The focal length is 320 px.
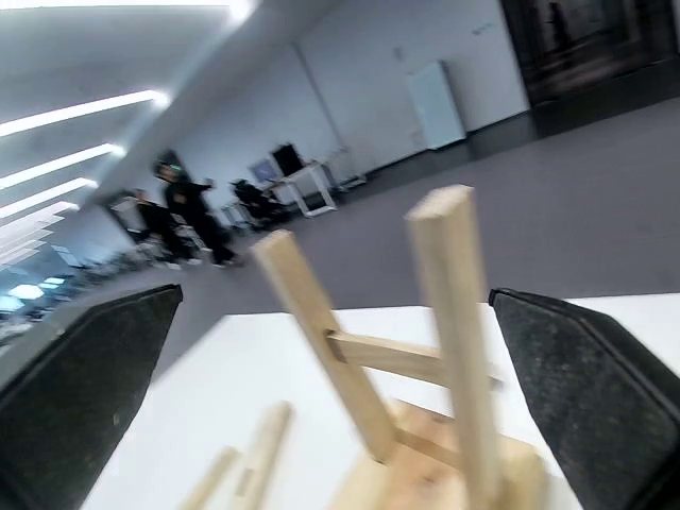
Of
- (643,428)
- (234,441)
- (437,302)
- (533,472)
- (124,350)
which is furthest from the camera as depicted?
(234,441)

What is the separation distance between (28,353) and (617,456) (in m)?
0.100

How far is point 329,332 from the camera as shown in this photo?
28.1cm

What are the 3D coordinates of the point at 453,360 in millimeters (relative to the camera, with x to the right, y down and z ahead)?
(63, 48, 178)

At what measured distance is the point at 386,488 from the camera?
0.869 ft

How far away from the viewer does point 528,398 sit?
3.05 inches

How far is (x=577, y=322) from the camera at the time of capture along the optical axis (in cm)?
6.3

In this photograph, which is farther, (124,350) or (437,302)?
(437,302)

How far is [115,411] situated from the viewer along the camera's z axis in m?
0.068

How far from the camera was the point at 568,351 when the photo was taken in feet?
0.212

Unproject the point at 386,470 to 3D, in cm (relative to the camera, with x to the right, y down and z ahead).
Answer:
(4.0, 16.9, 27.7)

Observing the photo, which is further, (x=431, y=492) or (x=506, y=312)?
(x=431, y=492)

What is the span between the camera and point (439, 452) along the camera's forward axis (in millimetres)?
270

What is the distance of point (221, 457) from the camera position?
0.415 meters

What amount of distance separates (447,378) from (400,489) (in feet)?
0.438

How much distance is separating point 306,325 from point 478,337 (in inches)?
5.51

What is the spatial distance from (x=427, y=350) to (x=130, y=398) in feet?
0.576

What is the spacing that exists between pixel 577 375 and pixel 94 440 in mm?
94

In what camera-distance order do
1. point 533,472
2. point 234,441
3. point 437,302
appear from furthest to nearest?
1. point 234,441
2. point 533,472
3. point 437,302

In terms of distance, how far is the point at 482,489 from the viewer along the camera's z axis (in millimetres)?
214

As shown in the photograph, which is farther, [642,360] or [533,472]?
[533,472]

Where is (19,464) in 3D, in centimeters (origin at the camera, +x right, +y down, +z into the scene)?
(-4.8, 2.9, 4.7)

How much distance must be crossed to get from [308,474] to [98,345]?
0.336m
